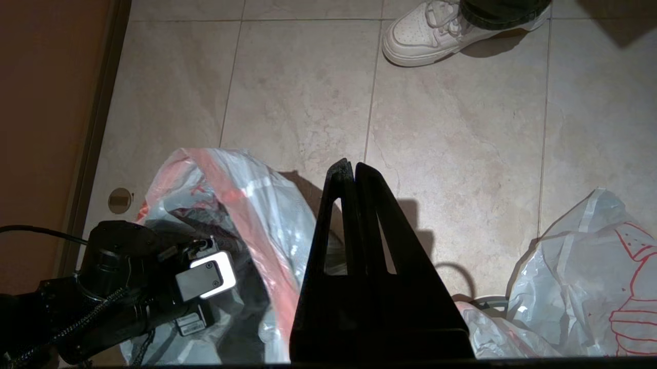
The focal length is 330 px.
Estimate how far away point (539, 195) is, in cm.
55.0
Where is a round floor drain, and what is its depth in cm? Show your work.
Location: (119, 200)
Endpoints: (114, 213), (125, 188)
Size in pixels = √((125 - 114)² + (213 - 188)²) = 27 px
True size ≈ 6.1 cm
Depth = focal length · true size / size in pixels = 330 · 6.1 / 27 = 74.6 cm
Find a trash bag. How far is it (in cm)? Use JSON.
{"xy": [582, 299], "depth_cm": 42.9}
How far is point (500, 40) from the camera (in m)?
0.59
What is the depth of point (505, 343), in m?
0.44
